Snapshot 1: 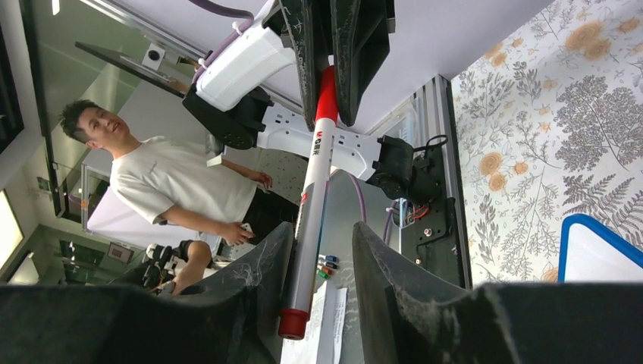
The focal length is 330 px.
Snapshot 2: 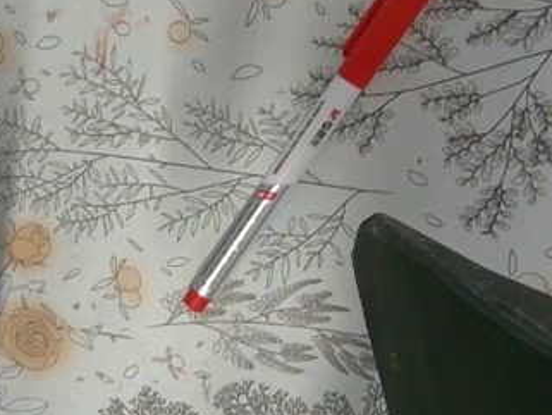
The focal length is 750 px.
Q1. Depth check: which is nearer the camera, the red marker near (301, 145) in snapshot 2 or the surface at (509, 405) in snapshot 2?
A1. surface at (509, 405) in snapshot 2

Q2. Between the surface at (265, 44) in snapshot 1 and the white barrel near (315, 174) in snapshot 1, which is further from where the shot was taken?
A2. surface at (265, 44) in snapshot 1

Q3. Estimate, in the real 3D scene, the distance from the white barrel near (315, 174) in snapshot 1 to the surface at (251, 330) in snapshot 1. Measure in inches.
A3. 3.2

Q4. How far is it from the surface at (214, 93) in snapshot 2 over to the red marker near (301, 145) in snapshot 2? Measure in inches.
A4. 1.5

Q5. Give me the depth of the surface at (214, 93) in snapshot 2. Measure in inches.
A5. 10.7

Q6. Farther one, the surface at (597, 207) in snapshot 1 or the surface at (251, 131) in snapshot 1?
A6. surface at (251, 131) in snapshot 1

